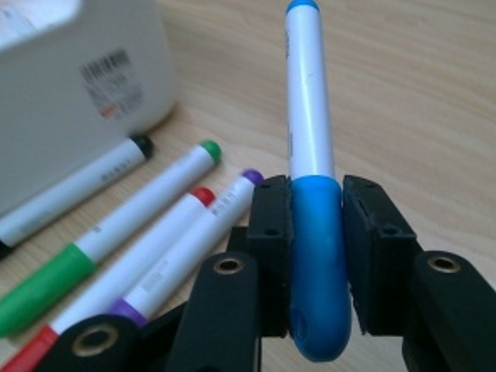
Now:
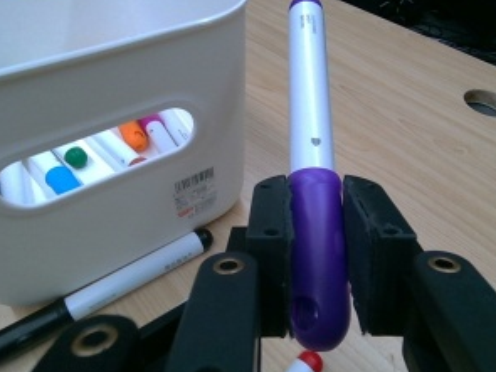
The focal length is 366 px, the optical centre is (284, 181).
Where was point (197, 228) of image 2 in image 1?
[132, 134]
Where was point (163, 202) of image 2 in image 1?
[75, 96]
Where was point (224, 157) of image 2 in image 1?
[135, 36]
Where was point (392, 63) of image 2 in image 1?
out of view
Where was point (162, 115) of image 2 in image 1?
hidden
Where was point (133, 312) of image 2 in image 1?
[74, 228]
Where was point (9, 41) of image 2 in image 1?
out of view
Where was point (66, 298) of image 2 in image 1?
out of view
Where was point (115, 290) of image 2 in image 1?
[48, 208]
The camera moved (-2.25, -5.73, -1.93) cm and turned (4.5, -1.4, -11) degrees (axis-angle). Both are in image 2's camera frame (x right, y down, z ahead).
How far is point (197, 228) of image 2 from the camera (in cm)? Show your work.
In image 1: (132, 134)
Lens distortion: small
Corrected for the turn = (132, 134) rotated by (-4.5, 1.4, 11) degrees = (153, 136)
Parallax in y = 136 - 228 = -92 px
Pixels from centre = 136 - 181 = -45 px
Depth = (focal length * move down - pixels from centre * move ahead) / parallax = (366 * (-5.73) - (-45) * (-1.93)) / (-92) = (-2097.18 - 86.85) / (-92) = -2184.03 / (-92) = 23.7 cm
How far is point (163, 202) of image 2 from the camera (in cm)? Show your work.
In image 1: (75, 96)
Lens distortion: small
Corrected for the turn = (75, 96) rotated by (-4.5, 1.4, 11) degrees = (107, 91)
Parallax in y = 91 - 202 = -111 px
Pixels from centre = 91 - 181 = -90 px
Depth = (focal length * move down - pixels from centre * move ahead) / parallax = (366 * (-5.73) - (-90) * (-1.93)) / (-111) = (-2097.18 - 173.7) / (-111) = -2270.88 / (-111) = 20.5 cm
